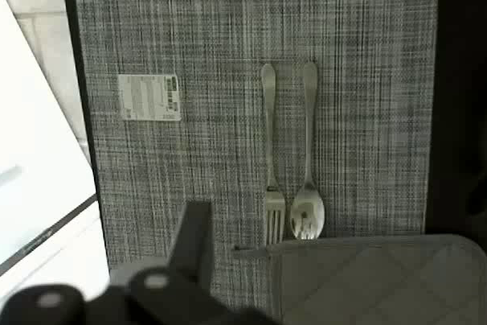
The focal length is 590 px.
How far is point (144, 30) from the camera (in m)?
0.551
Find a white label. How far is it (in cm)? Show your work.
Pixel: (150, 96)
Edge pixels: (118, 98), (180, 98)
Size in pixels = 180 - 118 = 62 px
Actual size ≈ 6.3 cm
Distance = focal length * actual size / size in pixels = 590 * 6.3 / 62 = 60.0 cm
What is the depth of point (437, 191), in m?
0.540
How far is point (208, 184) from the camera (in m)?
0.588
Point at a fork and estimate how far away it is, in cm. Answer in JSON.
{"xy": [274, 212], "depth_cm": 57.7}
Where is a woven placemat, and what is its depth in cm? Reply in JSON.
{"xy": [366, 48], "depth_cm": 51.1}
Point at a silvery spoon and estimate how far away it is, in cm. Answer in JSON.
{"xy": [308, 212], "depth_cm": 56.3}
